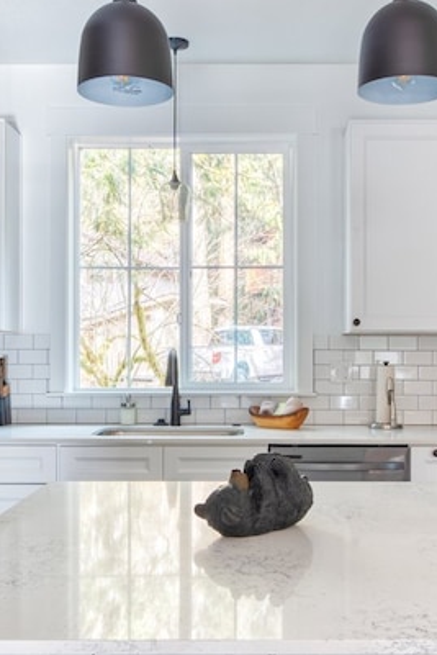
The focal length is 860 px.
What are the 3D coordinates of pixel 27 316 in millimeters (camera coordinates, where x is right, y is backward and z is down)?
(-1022, -4658, -48)

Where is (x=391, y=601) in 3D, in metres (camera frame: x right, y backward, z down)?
(0.28, -1.36, 0.45)

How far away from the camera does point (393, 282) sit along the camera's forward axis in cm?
420

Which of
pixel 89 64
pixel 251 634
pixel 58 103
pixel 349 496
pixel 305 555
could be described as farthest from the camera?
pixel 58 103

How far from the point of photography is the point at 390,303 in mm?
4202

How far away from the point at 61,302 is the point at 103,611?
3.46 m

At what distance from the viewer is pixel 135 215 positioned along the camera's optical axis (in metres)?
4.65

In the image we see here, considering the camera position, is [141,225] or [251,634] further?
[141,225]

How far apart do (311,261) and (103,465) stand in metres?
1.56

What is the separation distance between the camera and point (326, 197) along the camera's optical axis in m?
4.58

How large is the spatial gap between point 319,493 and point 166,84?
1.22m

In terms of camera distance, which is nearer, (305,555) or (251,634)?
(251,634)

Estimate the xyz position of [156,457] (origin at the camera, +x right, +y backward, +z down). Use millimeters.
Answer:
(-283, -3905, 601)

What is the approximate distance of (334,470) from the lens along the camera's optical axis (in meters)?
3.81

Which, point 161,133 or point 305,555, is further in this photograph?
point 161,133

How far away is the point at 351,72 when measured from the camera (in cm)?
459

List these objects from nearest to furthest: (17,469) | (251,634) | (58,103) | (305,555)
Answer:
(251,634) → (305,555) → (17,469) → (58,103)

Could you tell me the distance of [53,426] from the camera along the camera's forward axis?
451cm

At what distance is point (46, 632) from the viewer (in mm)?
1209

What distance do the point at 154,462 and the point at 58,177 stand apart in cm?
170

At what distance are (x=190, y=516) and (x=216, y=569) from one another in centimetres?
54

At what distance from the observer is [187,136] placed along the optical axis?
4.60 metres

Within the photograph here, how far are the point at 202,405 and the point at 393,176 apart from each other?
1533 mm
